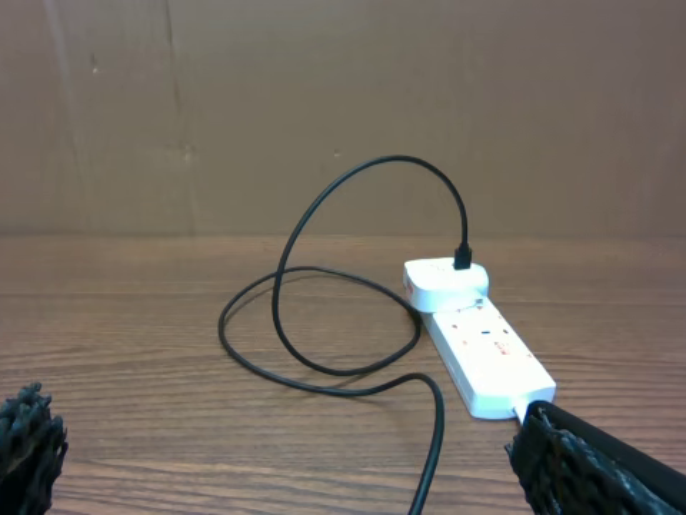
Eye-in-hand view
| the spot at (x=580, y=314) or the spot at (x=353, y=192) in front | The spot at (x=580, y=314) |
| camera-nearest of the spot at (x=380, y=105) and the spot at (x=672, y=404) | The spot at (x=672, y=404) |
| the spot at (x=640, y=272) distance to camera | 551 millimeters |
| d(the spot at (x=176, y=63), the spot at (x=353, y=192)) | 268 millimeters |
| lens-to-spot at (x=176, y=63) distance | 532 millimeters |
| the spot at (x=380, y=105) ↔ the spot at (x=640, y=272) distance | 349 millimeters |
